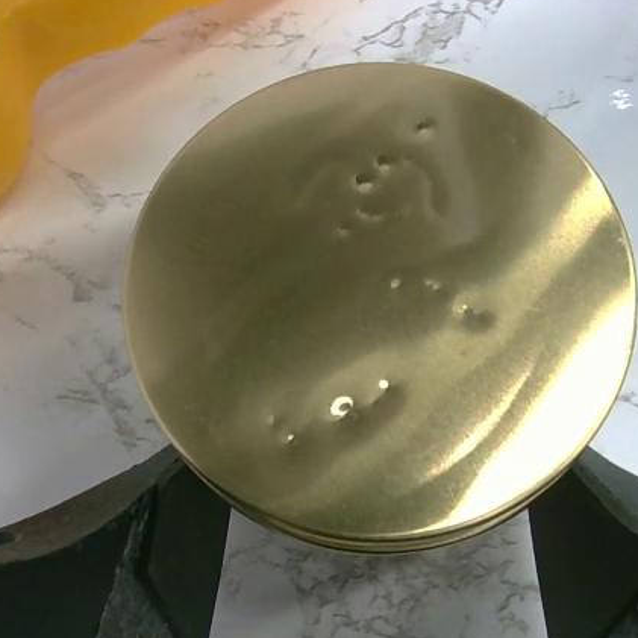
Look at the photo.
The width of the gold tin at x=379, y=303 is 0.080 m.
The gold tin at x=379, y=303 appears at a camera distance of 0.092 m.
